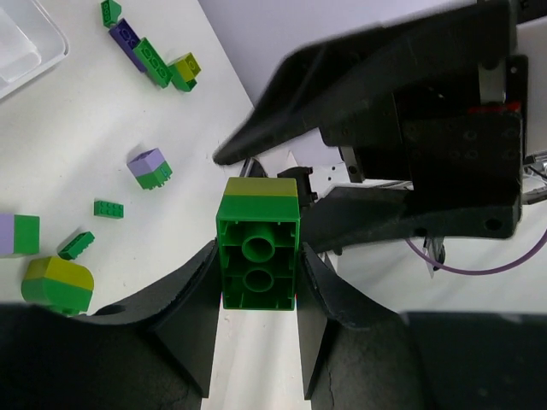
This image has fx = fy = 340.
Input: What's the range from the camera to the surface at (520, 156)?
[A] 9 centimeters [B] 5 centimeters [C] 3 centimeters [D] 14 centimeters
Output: [D] 14 centimeters
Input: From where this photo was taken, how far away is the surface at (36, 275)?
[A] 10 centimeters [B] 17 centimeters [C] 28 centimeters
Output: [C] 28 centimeters
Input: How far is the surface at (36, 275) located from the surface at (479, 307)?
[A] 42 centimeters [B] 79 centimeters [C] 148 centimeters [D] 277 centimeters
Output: [C] 148 centimeters
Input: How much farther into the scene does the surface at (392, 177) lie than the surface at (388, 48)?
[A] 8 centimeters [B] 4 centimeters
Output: [A] 8 centimeters
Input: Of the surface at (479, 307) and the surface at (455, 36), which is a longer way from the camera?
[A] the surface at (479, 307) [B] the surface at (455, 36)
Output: [A] the surface at (479, 307)
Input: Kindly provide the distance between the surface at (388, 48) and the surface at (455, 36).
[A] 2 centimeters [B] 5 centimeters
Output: [A] 2 centimeters
